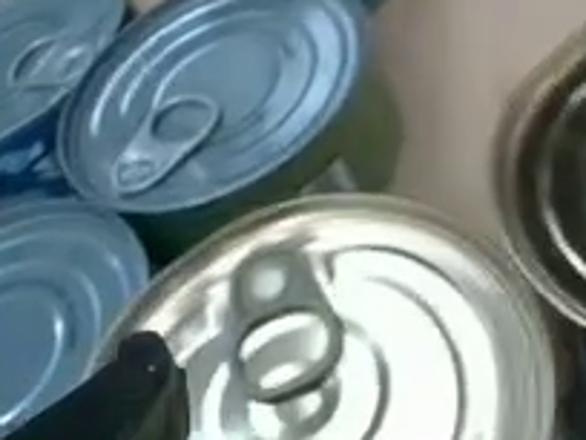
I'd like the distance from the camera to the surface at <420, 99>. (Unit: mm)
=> Close to 250 millimeters.
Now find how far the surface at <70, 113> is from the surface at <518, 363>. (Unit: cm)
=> Straight line: 15.1 centimeters.
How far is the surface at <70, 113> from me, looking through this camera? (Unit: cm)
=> Its depth is about 25.0 centimeters.
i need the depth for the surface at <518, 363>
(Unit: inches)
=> Roughly 5.7 inches from the viewpoint.
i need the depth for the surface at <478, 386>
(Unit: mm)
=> About 145 millimeters.
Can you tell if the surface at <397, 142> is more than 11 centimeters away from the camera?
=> Yes.
